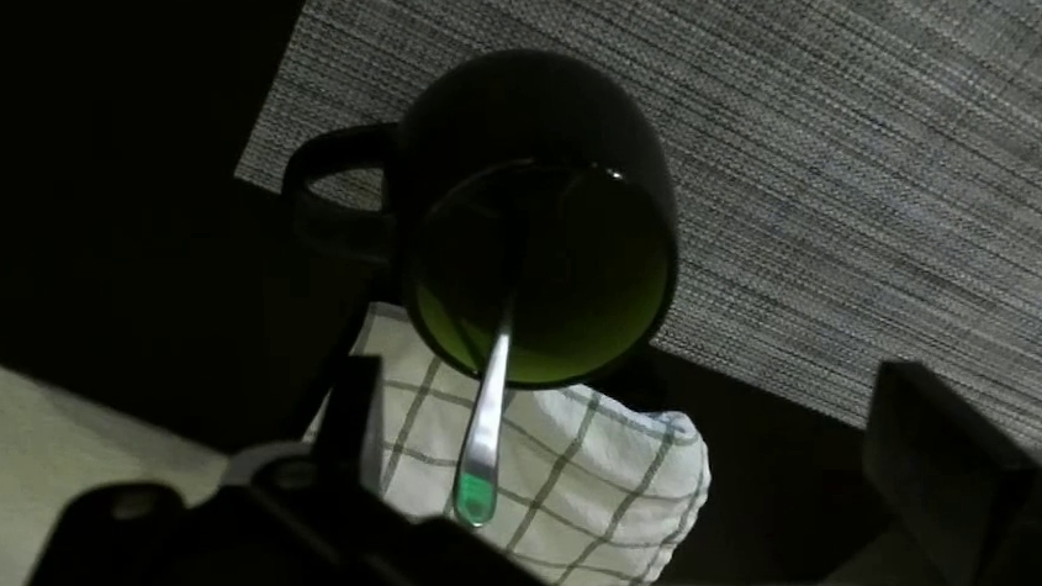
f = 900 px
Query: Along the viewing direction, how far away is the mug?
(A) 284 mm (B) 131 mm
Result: (A)
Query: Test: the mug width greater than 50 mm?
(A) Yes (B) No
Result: (A)
